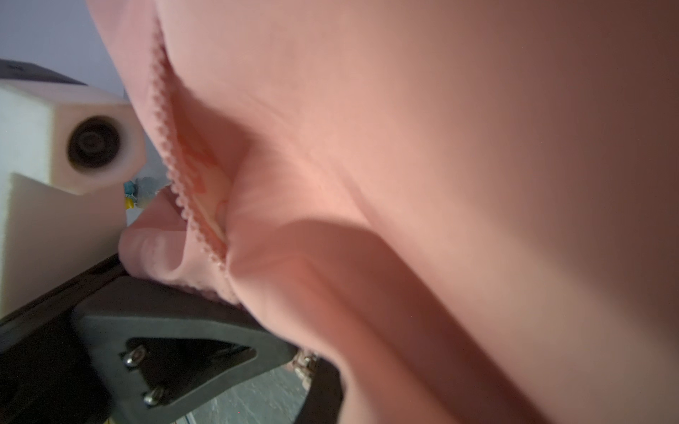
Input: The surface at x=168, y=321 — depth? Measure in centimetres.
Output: 9.0 centimetres
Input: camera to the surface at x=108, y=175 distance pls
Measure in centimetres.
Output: 8.8 centimetres
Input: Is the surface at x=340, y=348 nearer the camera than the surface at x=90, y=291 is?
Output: yes
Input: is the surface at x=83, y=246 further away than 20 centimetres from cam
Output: no
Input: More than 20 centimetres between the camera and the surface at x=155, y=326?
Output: no
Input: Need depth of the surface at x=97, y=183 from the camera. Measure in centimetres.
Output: 8.6 centimetres
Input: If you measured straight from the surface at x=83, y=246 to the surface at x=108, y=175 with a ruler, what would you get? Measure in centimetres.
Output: 3.8 centimetres
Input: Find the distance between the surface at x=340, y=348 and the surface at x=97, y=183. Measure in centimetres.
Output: 10.1 centimetres
